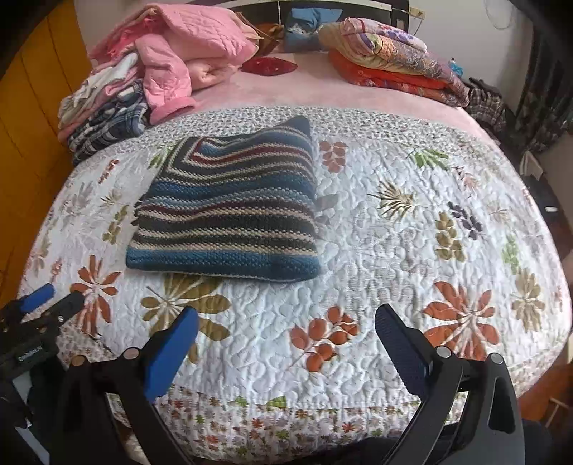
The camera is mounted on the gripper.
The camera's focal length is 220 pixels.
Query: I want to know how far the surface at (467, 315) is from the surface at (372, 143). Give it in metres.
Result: about 0.379 m
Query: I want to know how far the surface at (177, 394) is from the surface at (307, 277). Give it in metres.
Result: about 0.223 m
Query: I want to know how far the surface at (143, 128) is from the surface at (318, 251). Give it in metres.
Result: about 0.683 m
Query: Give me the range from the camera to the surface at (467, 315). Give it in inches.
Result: about 8.7 in
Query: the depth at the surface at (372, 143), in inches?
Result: about 16.3 in
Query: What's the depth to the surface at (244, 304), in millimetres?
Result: about 265 mm
